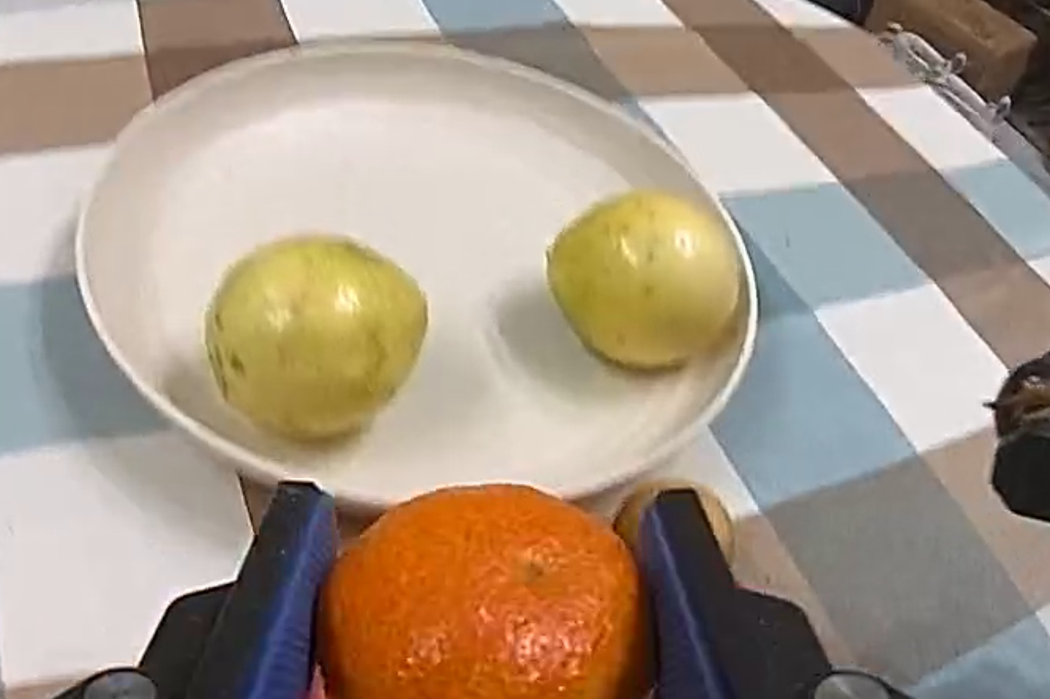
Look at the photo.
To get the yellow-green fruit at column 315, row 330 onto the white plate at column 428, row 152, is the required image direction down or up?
up

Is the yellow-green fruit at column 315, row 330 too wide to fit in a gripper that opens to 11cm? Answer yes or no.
No.

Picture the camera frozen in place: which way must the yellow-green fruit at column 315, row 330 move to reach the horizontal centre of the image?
right

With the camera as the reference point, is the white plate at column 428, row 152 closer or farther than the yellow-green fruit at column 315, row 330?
farther

